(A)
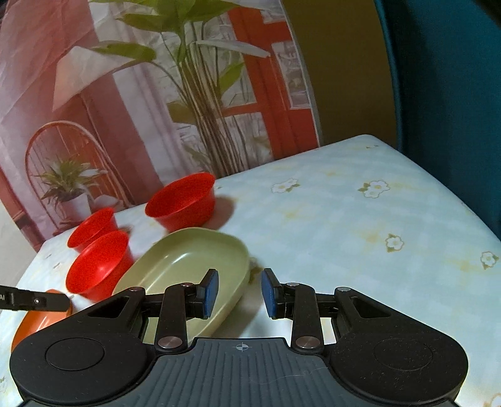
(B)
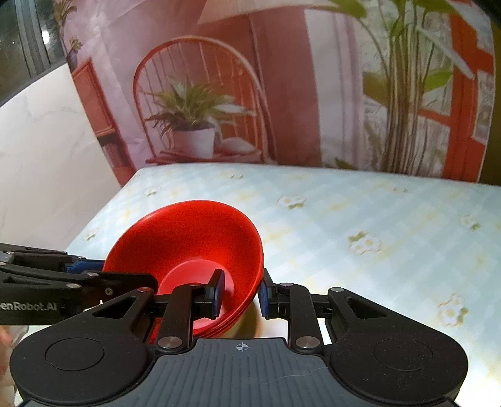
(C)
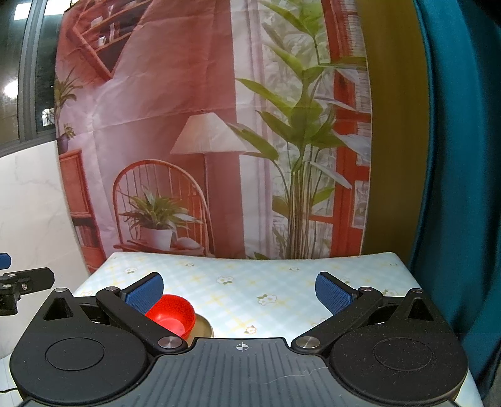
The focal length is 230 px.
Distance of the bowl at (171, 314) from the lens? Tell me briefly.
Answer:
Roughly 44.7 cm.
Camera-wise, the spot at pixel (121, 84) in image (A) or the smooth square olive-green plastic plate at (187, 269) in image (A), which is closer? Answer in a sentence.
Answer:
The nearer one is the smooth square olive-green plastic plate at (187, 269) in image (A).
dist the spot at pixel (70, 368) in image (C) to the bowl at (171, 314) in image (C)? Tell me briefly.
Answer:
Around 45.3 cm, point to point.
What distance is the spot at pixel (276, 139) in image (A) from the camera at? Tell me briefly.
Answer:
Estimated at 48.8 cm.
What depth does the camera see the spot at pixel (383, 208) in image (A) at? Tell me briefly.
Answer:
24.8 cm.
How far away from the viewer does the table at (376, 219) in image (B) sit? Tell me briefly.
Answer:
Close to 30.4 cm.
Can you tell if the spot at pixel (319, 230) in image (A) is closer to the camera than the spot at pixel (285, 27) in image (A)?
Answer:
yes
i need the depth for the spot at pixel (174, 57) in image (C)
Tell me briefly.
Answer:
About 59.9 cm from the camera.
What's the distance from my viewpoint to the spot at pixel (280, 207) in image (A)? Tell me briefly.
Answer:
Estimated at 32.3 cm.
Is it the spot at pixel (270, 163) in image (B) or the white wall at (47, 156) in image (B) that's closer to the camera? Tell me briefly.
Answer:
The spot at pixel (270, 163) in image (B), I think.
